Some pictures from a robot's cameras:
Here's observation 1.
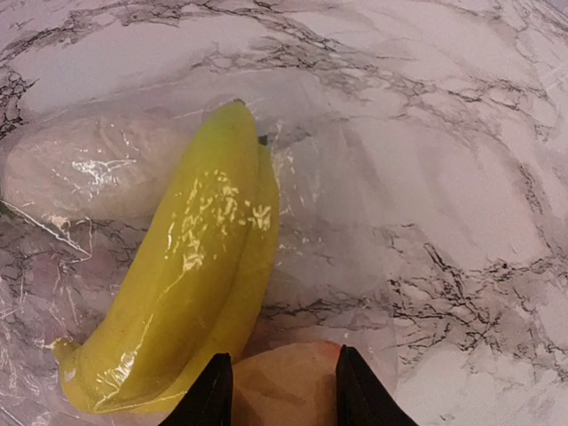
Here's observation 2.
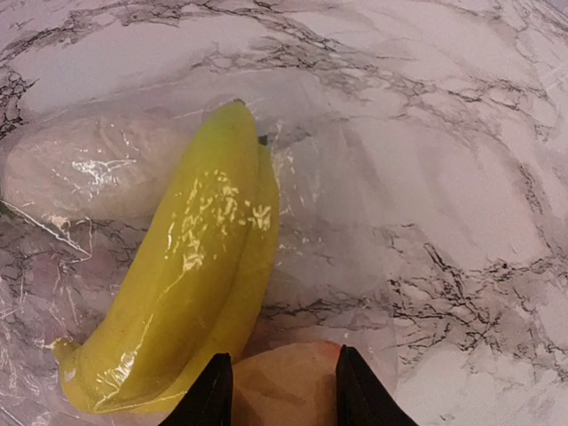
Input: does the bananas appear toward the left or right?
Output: left
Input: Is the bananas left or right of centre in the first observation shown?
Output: left
